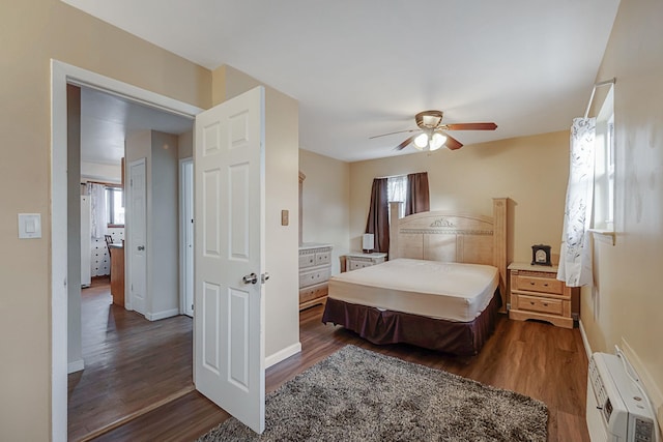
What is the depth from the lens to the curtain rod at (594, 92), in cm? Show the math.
Edge pixels: (614, 76), (585, 117)
Physical size across the view ≈ 32.2 cm
Size in pixels = √((614 − 585)² + (117 − 76)²) = 50 px
Focal length ≈ 300 px
Distance from the camera = focal length × physical size ÷ size in pixels = 300 × 32.2 ÷ 50 = 193.2 cm
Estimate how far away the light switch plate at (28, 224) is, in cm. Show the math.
Edge pixels: (29, 213), (29, 238)
Physical size across the view ≈ 13.3 cm
Size in pixels = 238 − 213 = 25 px
Distance from the camera = focal length × physical size ÷ size in pixels = 300 × 13.3 ÷ 25 = 159.6 cm
